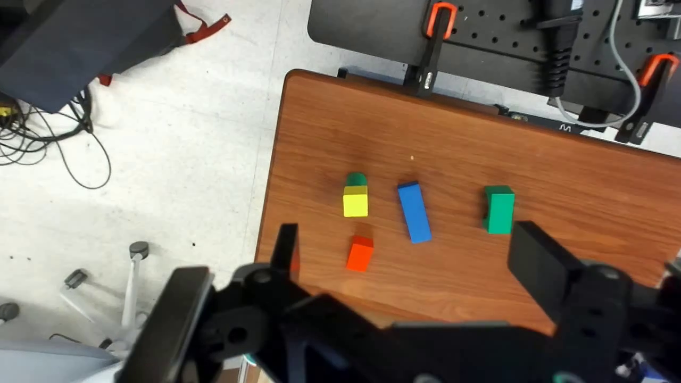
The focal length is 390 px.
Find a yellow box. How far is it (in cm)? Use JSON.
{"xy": [355, 193], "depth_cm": 46.3}
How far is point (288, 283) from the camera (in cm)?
11.2
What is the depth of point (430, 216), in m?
0.571
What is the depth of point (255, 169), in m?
1.386
